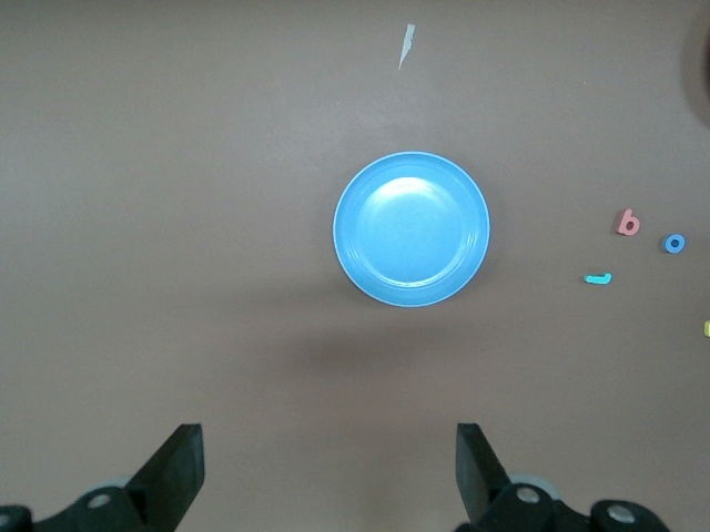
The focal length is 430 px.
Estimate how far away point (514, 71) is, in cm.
53.5
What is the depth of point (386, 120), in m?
0.55
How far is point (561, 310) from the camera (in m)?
0.58
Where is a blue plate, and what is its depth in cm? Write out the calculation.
Position in the image: (411, 224)
Edge pixels: (333, 229), (489, 229)
Apparent size = 489 − 333 = 156 px
Actual size ≈ 19.8 cm
Depth = focal length × actual size ÷ apparent size = 430 × 19.8 ÷ 156 = 54.6 cm
